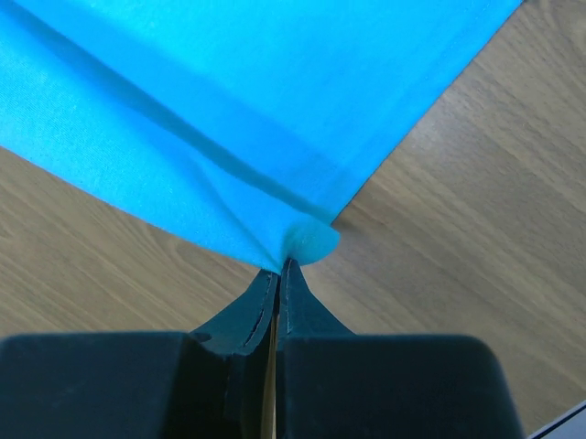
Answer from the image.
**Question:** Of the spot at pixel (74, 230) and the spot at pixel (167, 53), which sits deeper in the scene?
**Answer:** the spot at pixel (74, 230)

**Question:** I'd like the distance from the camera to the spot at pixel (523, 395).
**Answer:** approx. 0.22 m

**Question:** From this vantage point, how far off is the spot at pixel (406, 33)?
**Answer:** approx. 0.17 m

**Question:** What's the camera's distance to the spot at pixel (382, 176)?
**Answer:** approx. 0.19 m

